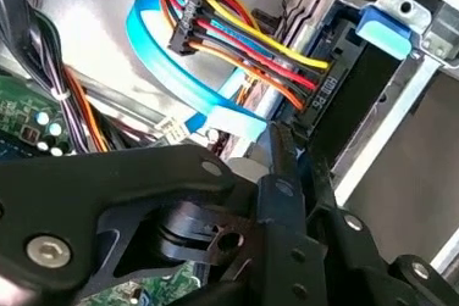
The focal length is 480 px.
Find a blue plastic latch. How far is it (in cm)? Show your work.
Pixel: (385, 32)
Edges: (361, 18), (410, 48)
Span in pixels = √((410 - 361)² + (48 - 18)²) = 57 px
Physical span ≈ 1.7 cm
Depth = focal length × physical span / span in pixels = 480 × 1.7 / 57 = 14.3 cm
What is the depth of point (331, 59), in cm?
15.4
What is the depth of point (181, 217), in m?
0.108
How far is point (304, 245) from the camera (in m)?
0.099
